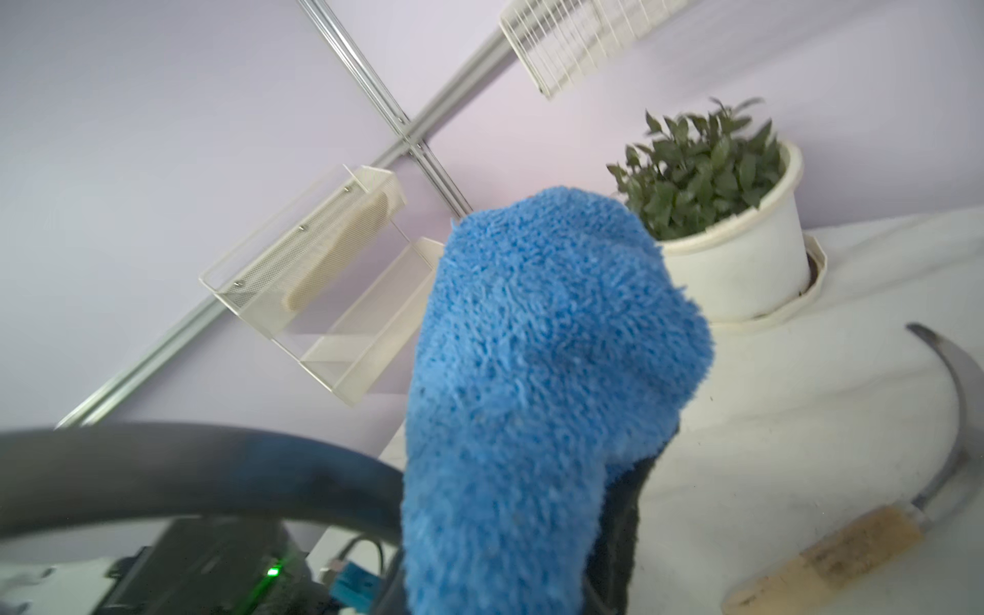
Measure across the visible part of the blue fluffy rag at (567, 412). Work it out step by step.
Real size ≈ 5.1 cm
Endpoints: (410, 389), (678, 429)
Size in pixels = √((678 − 410)² + (429 − 389)²) = 271 px
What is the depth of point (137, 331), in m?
0.531
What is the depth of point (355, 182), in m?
0.685
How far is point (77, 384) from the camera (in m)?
0.493
